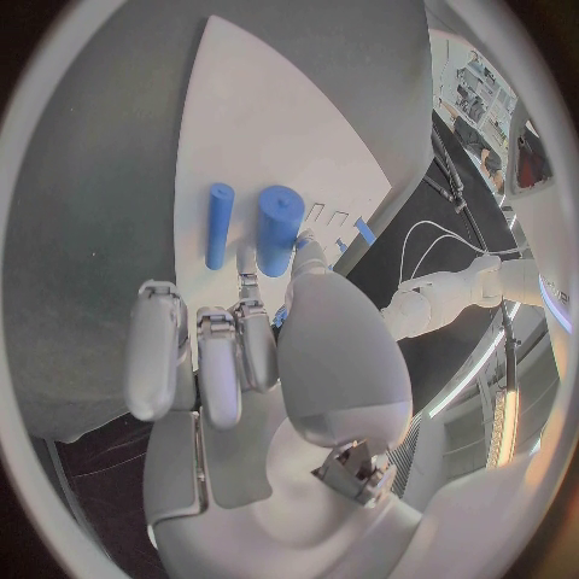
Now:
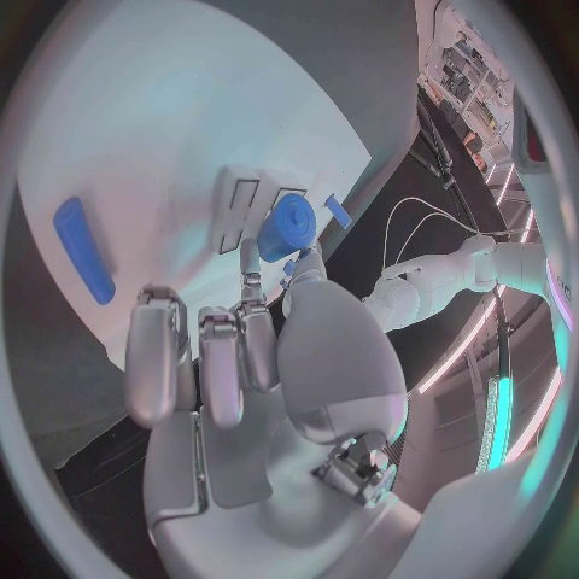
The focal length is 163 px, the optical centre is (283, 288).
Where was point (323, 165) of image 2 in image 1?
[357, 194]
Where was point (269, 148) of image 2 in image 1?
[329, 182]
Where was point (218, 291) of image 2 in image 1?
[270, 285]
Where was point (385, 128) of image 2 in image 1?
[403, 162]
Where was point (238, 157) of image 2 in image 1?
[312, 186]
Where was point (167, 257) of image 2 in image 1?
[253, 246]
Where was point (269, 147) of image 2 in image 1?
[329, 181]
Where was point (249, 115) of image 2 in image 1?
[324, 161]
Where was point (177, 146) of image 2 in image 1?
[286, 173]
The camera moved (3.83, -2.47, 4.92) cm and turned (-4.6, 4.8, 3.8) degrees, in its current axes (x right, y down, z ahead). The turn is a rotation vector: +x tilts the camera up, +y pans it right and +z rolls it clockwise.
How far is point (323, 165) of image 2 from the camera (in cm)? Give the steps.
Same point in image 1: (357, 194)
Lens distortion: too large to triangulate
Depth by eye: about 15.8 cm
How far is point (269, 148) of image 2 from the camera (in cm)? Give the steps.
Same point in image 1: (329, 182)
Lens distortion: too large to triangulate
Depth by eye: about 9.8 cm
